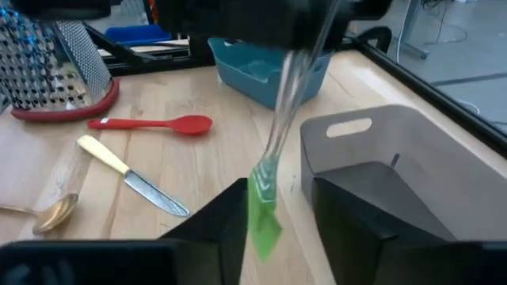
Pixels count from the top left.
* **fingers-to-cream-handled knife near (146, 189) vertical offset, gripper frame (cm):** 10 down
* **side offset from the fingertips to the slim utensil near (192, 123) (cm):** 10 left
* **TCP to the slim utensil near (192, 123) along tool axis (cm):** 27
* **the cream-handled knife near (146, 189) offset left or right of the jaws (cm):** 14 left
